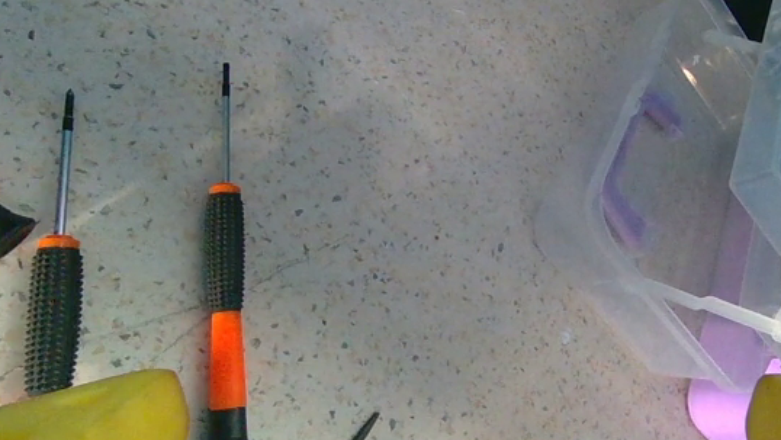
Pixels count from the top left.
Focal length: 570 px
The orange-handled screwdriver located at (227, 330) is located 5 inches from the end effector's fingertips.
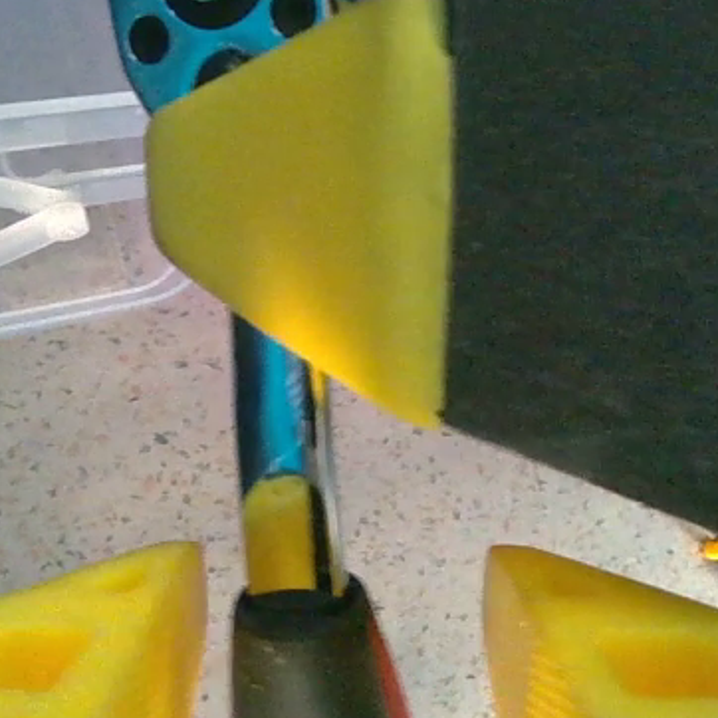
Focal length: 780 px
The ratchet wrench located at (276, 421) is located 1 inch from the end effector's fingertips.
